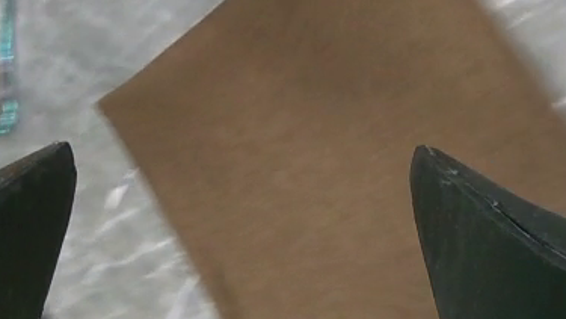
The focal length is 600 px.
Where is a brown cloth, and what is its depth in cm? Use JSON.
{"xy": [273, 127], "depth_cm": 35.6}
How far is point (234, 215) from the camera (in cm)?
36.9
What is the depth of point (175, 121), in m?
0.380
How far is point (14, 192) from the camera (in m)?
0.115
